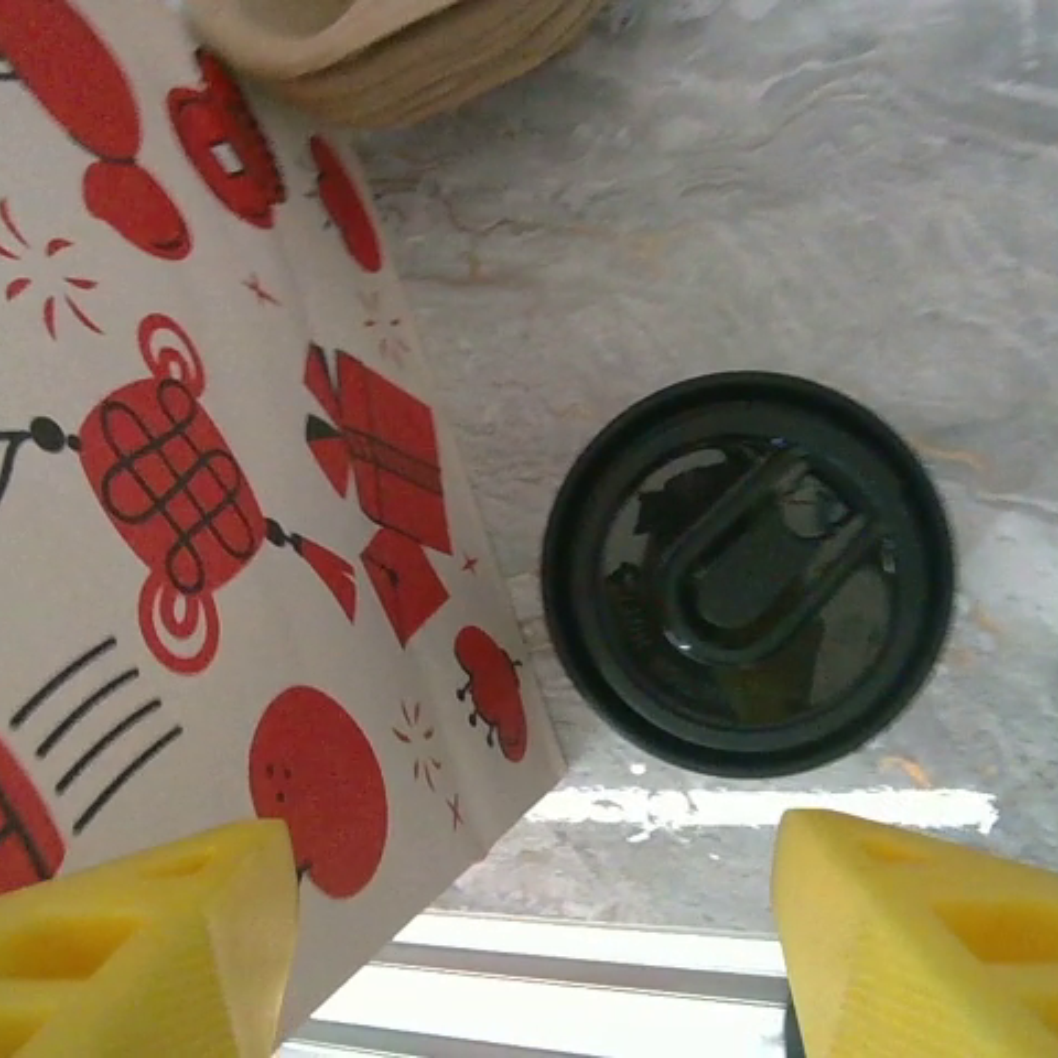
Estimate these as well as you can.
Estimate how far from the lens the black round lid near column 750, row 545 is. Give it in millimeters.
It's roughly 180 millimeters from the lens.
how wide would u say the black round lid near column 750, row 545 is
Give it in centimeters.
The black round lid near column 750, row 545: about 8.8 centimeters.
